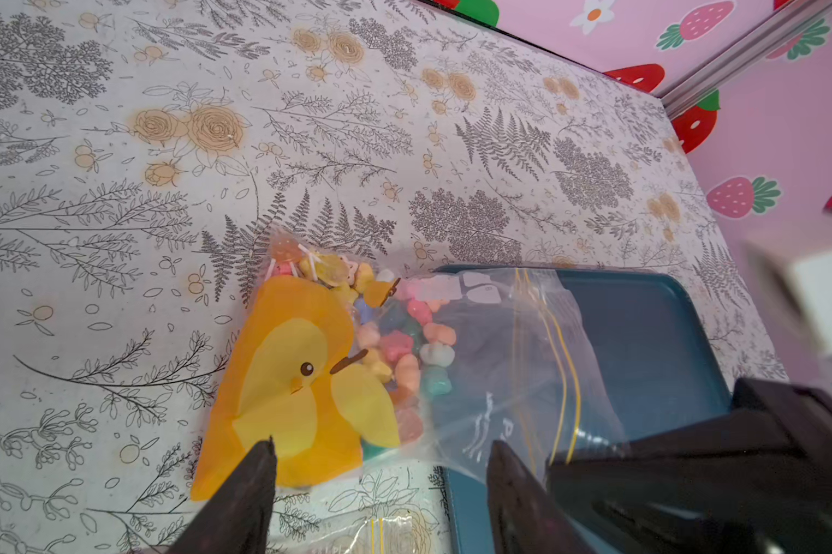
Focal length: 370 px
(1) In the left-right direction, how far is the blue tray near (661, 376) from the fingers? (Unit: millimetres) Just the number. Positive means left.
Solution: -282
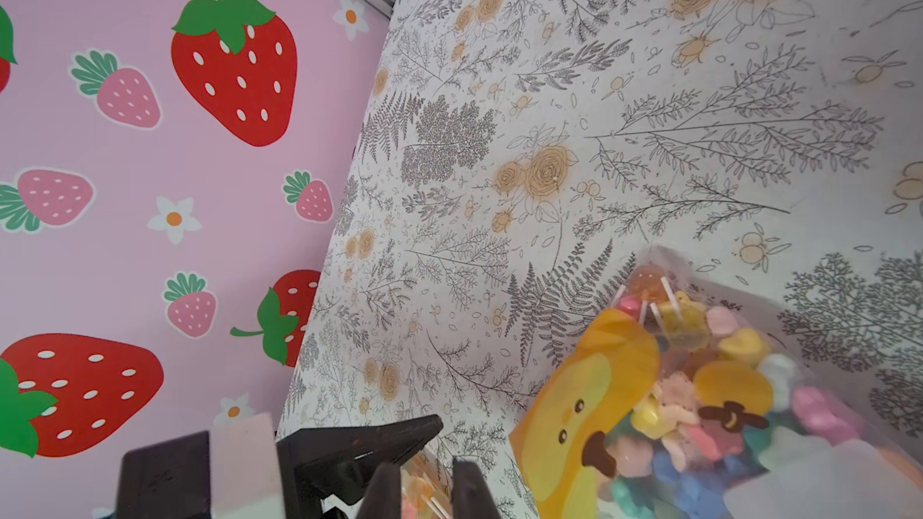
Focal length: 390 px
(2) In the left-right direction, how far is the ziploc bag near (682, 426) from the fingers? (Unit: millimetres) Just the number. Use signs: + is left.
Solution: -116
